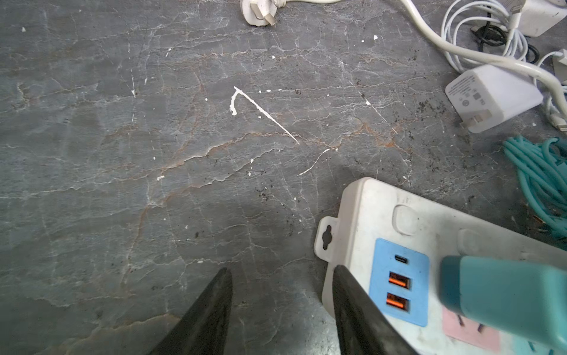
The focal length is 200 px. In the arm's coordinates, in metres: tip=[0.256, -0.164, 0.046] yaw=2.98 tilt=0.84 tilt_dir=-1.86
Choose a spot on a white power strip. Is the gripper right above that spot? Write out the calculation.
White power strip: pixel (381, 211)
Going straight down, the gripper lands at: (274, 274)
Offset right in the image ~ 0.060 m
Offset up in the image ~ 0.033 m
Image right, in the arm's axes = (cos(yaw), sin(yaw)) = (cos(2.98), sin(2.98)) = (-0.987, 0.161)
Image up, in the arm's axes = (-sin(yaw), cos(yaw)) = (-0.161, -0.987)
Move = offset right * image right + offset up * image up = 0.060 * (-0.987, 0.161) + 0.033 * (-0.161, -0.987) = (-0.065, -0.023) m
Goal = tip + move = (0.256, -0.164) + (-0.065, -0.023) = (0.191, -0.187) m
Length of the move = sqrt((-0.065)**2 + (-0.023)**2) = 0.069 m
Lined up (within 0.02 m)? 0.069 >= 0.02, so no
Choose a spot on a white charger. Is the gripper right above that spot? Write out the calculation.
White charger: pixel (491, 94)
Going straight down, the gripper lands at: (274, 274)
Offset right in the image ~ 0.173 m
Offset up in the image ~ 0.124 m
Image right, in the arm's axes = (cos(yaw), sin(yaw)) = (cos(2.98), sin(2.98)) = (-0.987, 0.161)
Image up, in the arm's axes = (-sin(yaw), cos(yaw)) = (-0.161, -0.987)
Move = offset right * image right + offset up * image up = 0.173 * (-0.987, 0.161) + 0.124 * (-0.161, -0.987) = (-0.191, -0.095) m
Goal = tip + move = (0.256, -0.164) + (-0.191, -0.095) = (0.065, -0.259) m
Length of the move = sqrt((-0.191)**2 + (-0.095)**2) = 0.213 m
Lined up (within 0.02 m)? 0.213 >= 0.02, so no
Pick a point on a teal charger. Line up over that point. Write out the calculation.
Teal charger: pixel (511, 295)
Going straight down, the gripper lands at: (274, 274)
Offset right in the image ~ 0.091 m
Offset up in the image ~ -0.003 m
Image right, in the arm's axes = (cos(yaw), sin(yaw)) = (cos(2.98), sin(2.98)) = (-0.987, 0.161)
Image up, in the arm's axes = (-sin(yaw), cos(yaw)) = (-0.161, -0.987)
Move = offset right * image right + offset up * image up = 0.091 * (-0.987, 0.161) + (-0.003) * (-0.161, -0.987) = (-0.089, 0.018) m
Goal = tip + move = (0.256, -0.164) + (-0.089, 0.018) = (0.167, -0.146) m
Length of the move = sqrt((-0.089)**2 + 0.018**2) = 0.091 m
Lined up before moving (within 0.02 m)? 0.091 >= 0.02, so no
